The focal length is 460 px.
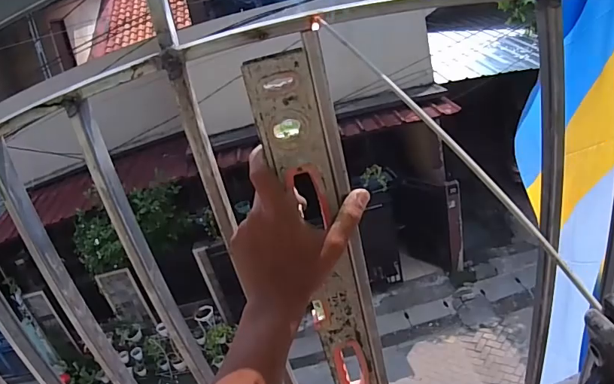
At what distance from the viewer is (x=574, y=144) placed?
109.5cm

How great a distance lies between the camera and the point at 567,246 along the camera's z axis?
3.804 feet

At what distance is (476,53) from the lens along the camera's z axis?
6513 mm

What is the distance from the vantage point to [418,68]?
6167 mm

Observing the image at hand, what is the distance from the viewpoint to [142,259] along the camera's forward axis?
0.473m

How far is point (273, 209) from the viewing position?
429 millimetres
